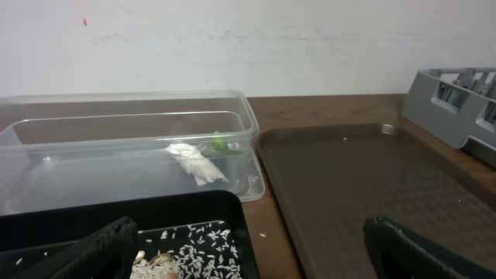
Input: Measured only along the gripper's pointing direction, how far away from the fingertips is the white scrap near 197,165?
Output: approximately 18.0 centimetres
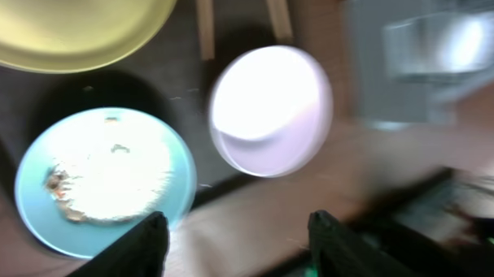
Input: Measured only along the gripper's pointing direction, how far away from the fingertips is the light blue bowl near 80,240?
Output: approximately 7.9 centimetres
